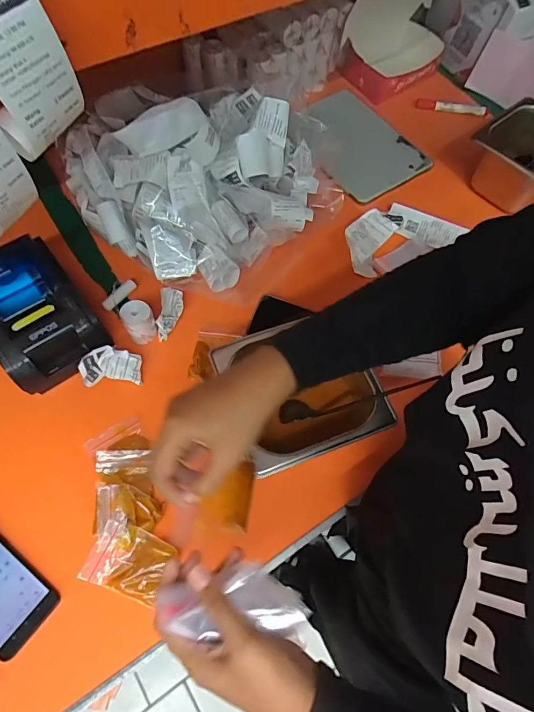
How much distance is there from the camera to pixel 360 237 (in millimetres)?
636

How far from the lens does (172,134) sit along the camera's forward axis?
0.570m

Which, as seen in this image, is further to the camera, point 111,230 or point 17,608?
point 111,230

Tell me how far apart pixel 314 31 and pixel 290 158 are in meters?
0.296

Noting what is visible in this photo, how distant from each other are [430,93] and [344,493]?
0.826 metres

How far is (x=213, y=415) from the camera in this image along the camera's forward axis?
314 millimetres

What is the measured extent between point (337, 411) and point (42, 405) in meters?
0.396

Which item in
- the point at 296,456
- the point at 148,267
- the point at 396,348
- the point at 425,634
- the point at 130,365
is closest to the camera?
the point at 425,634

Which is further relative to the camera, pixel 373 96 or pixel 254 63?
pixel 373 96

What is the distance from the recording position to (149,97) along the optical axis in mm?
607

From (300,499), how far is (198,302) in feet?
1.016

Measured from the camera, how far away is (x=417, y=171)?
0.764 metres

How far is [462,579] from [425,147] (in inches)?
39.27

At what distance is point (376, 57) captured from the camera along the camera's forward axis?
1.014 metres

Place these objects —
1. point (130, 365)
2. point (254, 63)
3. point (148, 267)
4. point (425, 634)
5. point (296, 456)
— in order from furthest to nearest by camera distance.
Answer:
point (254, 63), point (148, 267), point (130, 365), point (296, 456), point (425, 634)

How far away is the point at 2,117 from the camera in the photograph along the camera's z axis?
11.36 inches

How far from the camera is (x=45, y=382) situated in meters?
0.544

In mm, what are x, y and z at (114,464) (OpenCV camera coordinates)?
(-190, 135, 515)

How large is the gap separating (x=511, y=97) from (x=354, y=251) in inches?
25.23

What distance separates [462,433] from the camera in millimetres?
274

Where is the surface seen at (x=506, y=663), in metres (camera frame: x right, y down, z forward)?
(0.113, 0.146, 0.196)

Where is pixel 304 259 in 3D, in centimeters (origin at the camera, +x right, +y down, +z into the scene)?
(6.0, -15.6, 66.6)

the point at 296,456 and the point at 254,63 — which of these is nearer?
the point at 296,456
